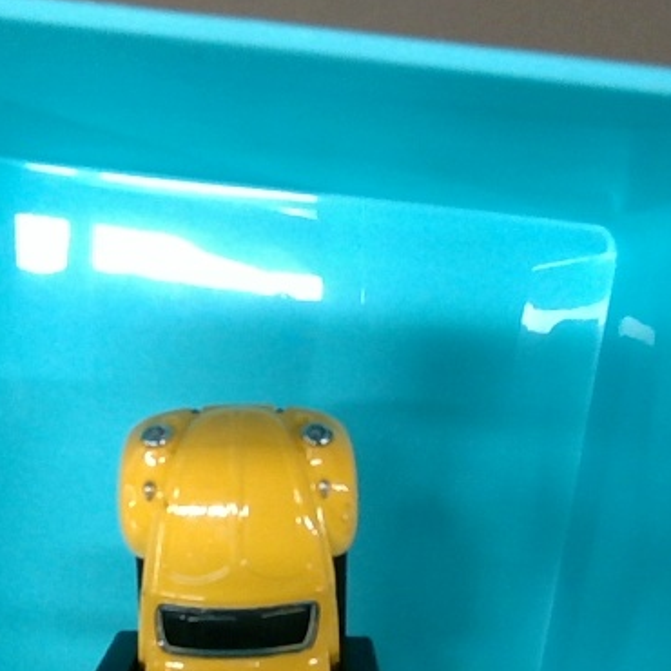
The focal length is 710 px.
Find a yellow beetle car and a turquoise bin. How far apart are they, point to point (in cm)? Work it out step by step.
Yellow beetle car: pixel (238, 494), depth ≈ 13.5 cm
Turquoise bin: pixel (9, 227), depth ≈ 21.9 cm
Gap across the image ≈ 10.9 cm
Depth gap = 21.9 − 13.5 = 8.4 cm
Total distance = √(gap across the image² + depth gap²) = √(10.9² + 8.4²) = 13.8 cm
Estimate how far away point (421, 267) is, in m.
0.223
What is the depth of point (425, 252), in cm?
22.2
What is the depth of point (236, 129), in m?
0.162
